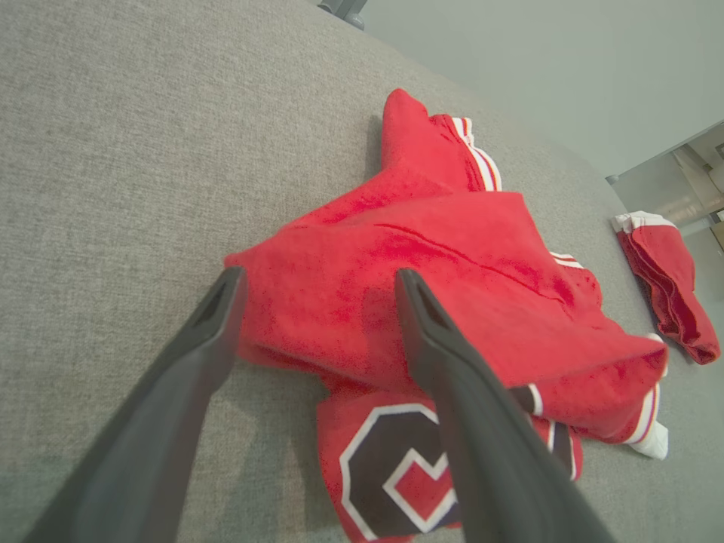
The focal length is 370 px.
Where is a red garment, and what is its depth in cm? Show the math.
Position in the image: (650, 236)
Edge pixels: (638, 212), (708, 362)
Apparent span = sqrt((708 - 638)^2 + (362 - 212)^2) = 166 px
Physical span ≈ 18.5 cm
Depth = focal length * physical span / apparent span = 370 * 18.5 / 166 = 41.2 cm
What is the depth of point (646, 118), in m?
0.85
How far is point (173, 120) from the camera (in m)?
0.17
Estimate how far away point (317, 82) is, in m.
0.24
